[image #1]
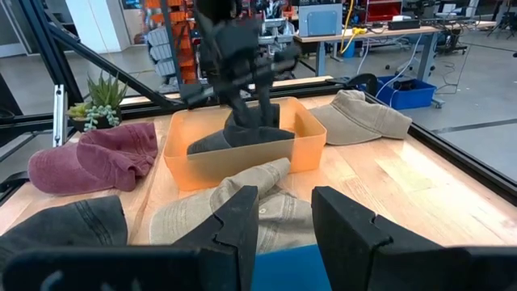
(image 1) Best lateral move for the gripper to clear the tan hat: left.
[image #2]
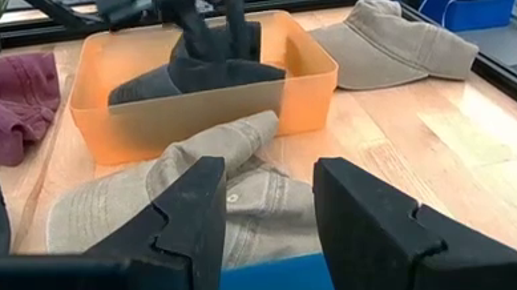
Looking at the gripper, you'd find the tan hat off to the right in this shot.
